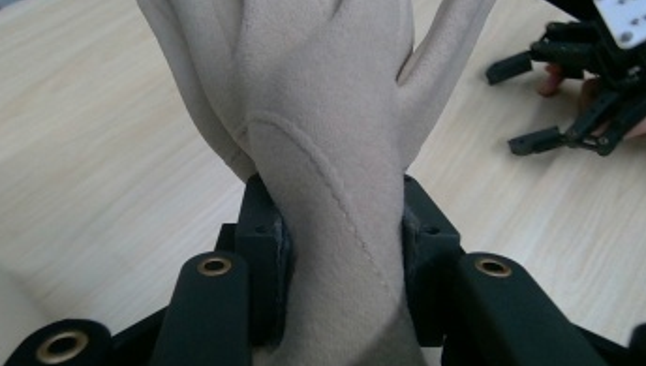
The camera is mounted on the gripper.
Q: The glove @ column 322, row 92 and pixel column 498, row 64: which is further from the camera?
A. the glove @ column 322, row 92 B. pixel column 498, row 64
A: B
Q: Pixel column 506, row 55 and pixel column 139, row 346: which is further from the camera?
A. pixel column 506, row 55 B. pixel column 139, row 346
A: A
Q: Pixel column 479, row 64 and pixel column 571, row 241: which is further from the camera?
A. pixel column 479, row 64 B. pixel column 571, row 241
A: A
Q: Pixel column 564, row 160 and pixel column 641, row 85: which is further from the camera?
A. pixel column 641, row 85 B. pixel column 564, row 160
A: B
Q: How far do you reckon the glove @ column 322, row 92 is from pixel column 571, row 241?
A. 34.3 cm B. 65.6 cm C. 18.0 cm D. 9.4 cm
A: A
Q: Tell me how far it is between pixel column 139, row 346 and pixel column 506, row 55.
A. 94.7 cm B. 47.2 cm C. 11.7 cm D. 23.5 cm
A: B
